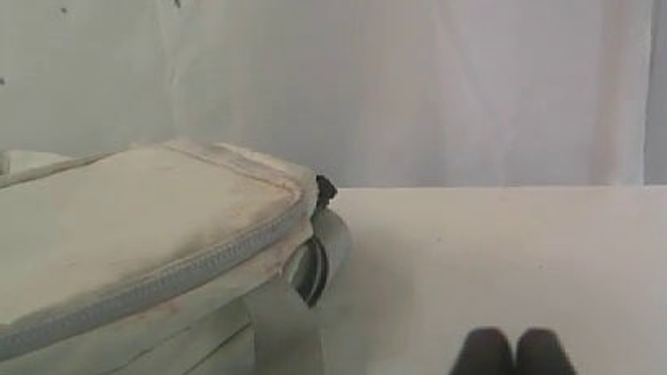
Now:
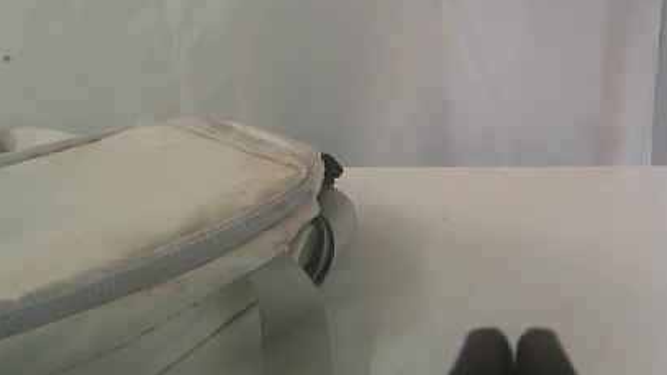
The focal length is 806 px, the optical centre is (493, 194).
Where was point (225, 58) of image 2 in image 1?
[220, 79]
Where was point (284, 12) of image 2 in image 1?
[279, 33]
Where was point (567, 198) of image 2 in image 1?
[562, 217]
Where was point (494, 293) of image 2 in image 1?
[488, 314]
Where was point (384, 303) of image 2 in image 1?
[378, 324]
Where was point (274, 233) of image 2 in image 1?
[268, 255]
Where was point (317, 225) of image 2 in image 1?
[310, 246]
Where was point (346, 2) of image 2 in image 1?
[341, 23]
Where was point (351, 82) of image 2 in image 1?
[346, 103]
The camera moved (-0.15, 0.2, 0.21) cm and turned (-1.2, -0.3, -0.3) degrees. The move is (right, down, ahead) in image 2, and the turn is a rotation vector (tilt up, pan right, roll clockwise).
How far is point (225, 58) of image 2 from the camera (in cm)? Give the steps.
Same point in image 1: (220, 79)
Lens distortion: small
With the camera's turn undone = (220, 79) rotated by (1.2, 0.3, 0.3) degrees = (224, 61)
Parallax in y = 61 - 58 = 3 px, too small to triangulate
Depth by eye ~ 76.7 cm
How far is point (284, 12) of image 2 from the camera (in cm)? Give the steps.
Same point in image 1: (279, 33)
Lens distortion: small
With the camera's turn undone = (279, 33) rotated by (1.2, 0.3, 0.3) degrees = (283, 14)
Parallax in y = 14 - 12 = 2 px, too small to triangulate
Depth by eye ~ 75.8 cm
